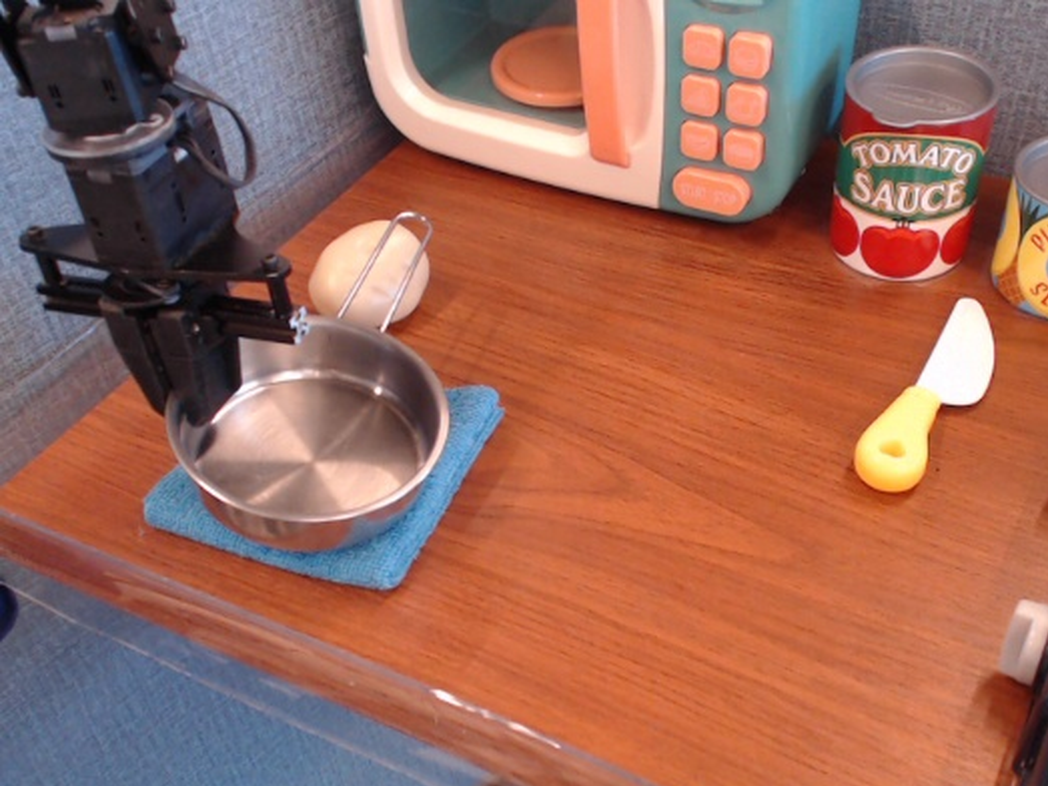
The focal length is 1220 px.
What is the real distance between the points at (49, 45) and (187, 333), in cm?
9.9
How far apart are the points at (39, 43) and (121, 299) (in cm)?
9.0
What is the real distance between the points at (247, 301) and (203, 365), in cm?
2.8
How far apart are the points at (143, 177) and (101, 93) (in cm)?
2.8
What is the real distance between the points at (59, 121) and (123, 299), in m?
0.067
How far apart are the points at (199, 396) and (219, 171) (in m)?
0.079
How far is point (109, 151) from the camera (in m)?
0.373
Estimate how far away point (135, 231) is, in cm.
39.8
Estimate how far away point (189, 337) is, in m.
0.417
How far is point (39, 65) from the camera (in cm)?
36.3
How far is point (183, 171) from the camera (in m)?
0.404
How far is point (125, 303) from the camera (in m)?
0.422
